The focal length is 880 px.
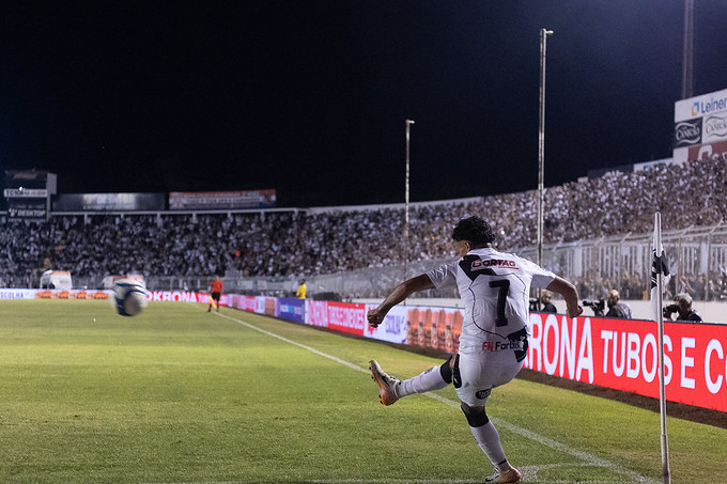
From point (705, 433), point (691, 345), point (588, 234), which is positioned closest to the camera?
point (705, 433)

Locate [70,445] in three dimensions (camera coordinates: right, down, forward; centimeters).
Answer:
(-274, 190, 824)

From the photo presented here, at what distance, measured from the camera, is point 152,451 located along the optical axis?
7.99 meters

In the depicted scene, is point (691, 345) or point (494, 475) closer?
point (494, 475)

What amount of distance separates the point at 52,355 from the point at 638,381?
11943 mm

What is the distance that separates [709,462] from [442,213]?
55.5 m

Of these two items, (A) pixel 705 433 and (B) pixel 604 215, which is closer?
(A) pixel 705 433

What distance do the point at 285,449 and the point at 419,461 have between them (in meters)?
1.32

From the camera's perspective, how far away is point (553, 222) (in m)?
42.8

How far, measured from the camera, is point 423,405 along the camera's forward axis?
1175cm

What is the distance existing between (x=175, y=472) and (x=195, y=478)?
0.88ft

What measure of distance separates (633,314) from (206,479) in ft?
63.5

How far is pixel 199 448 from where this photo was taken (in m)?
8.19

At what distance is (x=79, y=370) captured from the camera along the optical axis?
15.6 metres

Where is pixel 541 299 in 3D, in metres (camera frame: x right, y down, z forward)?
(4.28, 1.39, 21.06)

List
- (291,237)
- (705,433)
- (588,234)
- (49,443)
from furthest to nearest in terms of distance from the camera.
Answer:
1. (291,237)
2. (588,234)
3. (705,433)
4. (49,443)

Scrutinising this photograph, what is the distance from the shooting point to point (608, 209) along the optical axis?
3789cm

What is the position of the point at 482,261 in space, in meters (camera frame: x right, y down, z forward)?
(0.84, 0.14, 6.19)

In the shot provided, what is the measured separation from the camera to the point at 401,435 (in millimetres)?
9134

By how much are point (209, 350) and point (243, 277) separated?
5023 cm

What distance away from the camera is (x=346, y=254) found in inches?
2589

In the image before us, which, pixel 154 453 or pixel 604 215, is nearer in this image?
pixel 154 453

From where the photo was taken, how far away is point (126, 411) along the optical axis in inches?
416
